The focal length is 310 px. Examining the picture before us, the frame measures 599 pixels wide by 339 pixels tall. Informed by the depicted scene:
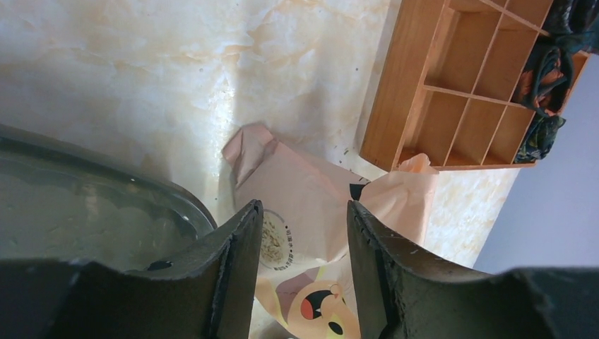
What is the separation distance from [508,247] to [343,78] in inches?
24.39

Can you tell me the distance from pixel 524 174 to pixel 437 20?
1.613ft

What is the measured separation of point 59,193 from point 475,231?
64.6cm

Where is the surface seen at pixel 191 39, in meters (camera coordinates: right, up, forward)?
(-0.079, 0.091, 0.213)

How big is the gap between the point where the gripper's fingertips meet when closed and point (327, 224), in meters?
0.05

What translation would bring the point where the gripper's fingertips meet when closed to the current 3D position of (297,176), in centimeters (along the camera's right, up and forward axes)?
(-0.5, 1.4, 7.2)

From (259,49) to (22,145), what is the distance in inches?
6.36

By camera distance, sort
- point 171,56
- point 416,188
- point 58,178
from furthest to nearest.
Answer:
point 171,56, point 416,188, point 58,178

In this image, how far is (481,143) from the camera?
39.3cm

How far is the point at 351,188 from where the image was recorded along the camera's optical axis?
0.667 ft

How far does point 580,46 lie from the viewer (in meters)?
0.35

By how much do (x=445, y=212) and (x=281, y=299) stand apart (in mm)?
382

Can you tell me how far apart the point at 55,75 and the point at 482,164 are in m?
0.44

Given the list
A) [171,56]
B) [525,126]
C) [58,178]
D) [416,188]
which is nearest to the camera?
[58,178]

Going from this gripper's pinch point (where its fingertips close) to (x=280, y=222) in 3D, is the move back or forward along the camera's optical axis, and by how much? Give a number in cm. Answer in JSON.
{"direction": "forward", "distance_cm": 6.5}

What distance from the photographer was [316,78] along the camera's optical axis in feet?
0.91

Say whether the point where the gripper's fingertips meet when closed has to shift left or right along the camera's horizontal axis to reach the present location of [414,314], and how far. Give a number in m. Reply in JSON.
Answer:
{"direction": "right", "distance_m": 0.021}

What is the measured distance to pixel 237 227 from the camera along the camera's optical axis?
106 mm

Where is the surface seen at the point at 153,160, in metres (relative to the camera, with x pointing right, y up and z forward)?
(-0.115, 0.007, 0.232)

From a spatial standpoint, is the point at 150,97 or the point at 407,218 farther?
the point at 150,97

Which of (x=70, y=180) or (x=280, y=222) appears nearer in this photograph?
(x=70, y=180)

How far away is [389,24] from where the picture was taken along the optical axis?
0.958 feet

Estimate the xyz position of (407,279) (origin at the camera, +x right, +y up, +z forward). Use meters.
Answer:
(0.021, -0.022, 0.062)

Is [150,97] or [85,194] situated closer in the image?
[85,194]

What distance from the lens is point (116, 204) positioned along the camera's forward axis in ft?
0.51

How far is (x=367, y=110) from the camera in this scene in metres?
0.32

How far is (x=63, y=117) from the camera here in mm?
193
